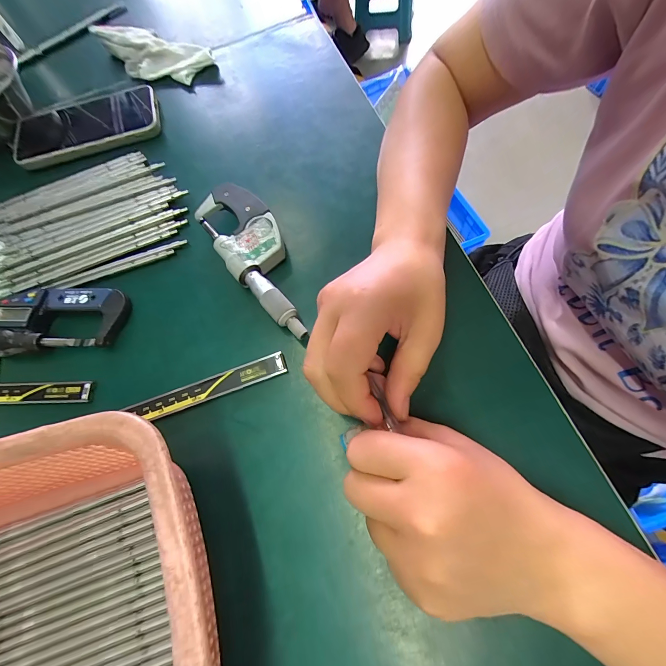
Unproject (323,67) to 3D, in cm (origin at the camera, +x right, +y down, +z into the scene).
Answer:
(-1.1, -30.0, 35.8)

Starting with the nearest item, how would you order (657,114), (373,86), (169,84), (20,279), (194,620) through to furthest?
(194,620)
(657,114)
(20,279)
(169,84)
(373,86)

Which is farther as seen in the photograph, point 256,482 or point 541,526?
point 256,482

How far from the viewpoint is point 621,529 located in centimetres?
16.2

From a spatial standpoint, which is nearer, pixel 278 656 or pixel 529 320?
pixel 278 656

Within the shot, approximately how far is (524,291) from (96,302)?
40.2 centimetres

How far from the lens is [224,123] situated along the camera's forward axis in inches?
13.72

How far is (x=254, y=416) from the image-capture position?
23.1cm

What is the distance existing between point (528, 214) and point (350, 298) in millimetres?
1030

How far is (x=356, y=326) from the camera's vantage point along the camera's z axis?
156 millimetres

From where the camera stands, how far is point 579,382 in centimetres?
29.1

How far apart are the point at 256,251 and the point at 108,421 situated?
15.4cm

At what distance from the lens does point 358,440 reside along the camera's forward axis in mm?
157

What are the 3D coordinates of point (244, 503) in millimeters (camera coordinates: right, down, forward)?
(-58, 112, 207)

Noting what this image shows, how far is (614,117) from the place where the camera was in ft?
0.652

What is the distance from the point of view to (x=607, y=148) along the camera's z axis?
0.203 meters

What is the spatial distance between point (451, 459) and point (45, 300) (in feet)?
1.074

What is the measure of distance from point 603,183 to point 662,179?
1.56 inches

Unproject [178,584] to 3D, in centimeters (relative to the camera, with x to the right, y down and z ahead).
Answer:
(-6.6, 10.7, 13.4)

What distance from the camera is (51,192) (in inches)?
12.28

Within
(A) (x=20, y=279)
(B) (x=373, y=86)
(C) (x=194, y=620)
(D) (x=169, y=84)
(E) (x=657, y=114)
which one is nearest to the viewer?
(C) (x=194, y=620)

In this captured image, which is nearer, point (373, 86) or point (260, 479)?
point (260, 479)

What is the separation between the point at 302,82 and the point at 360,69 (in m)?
1.605
